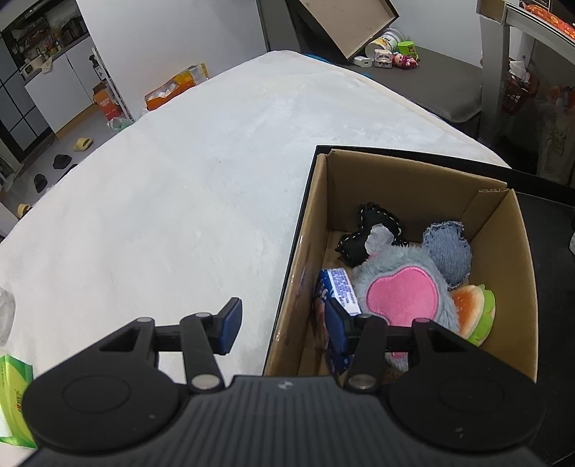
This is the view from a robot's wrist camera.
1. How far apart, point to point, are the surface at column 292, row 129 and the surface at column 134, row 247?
about 26.9 cm
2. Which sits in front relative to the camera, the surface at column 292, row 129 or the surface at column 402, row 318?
the surface at column 402, row 318
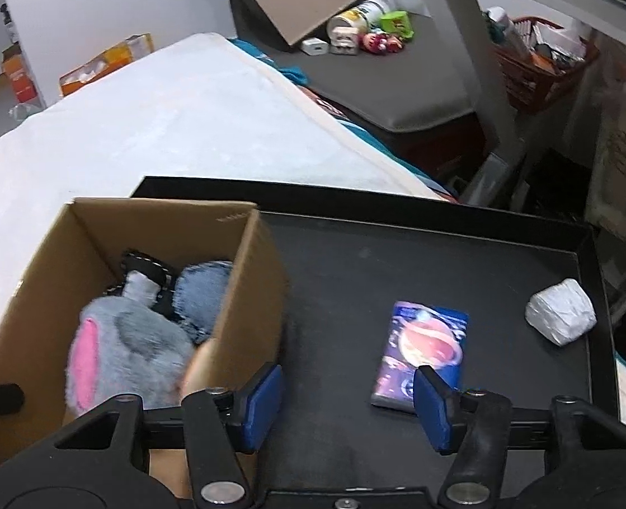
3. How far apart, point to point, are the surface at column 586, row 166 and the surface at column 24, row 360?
about 87.9 cm
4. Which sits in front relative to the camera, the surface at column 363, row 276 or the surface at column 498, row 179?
the surface at column 363, row 276
